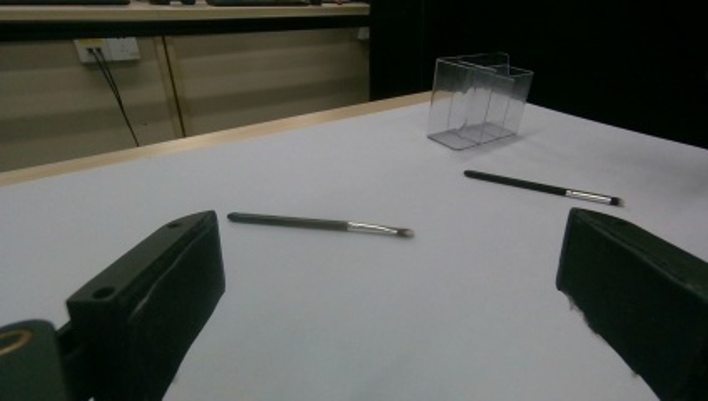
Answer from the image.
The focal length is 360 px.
[request] Estimate depth: the surface at column 35, row 276. Roughly is fine.
[reply] About 243 millimetres
[request] I need the actual distance from the surface at column 480, row 116 to the surface at column 35, row 276, not the on-screen one. Roughly is fine.
[reply] About 448 millimetres
[request] Compared with the surface at column 403, row 385, is the surface at column 146, row 216 closer to the camera?
[reply] No
[request] Does the surface at column 588, row 92 appear deeper in the image than the surface at column 633, row 381?
[reply] Yes
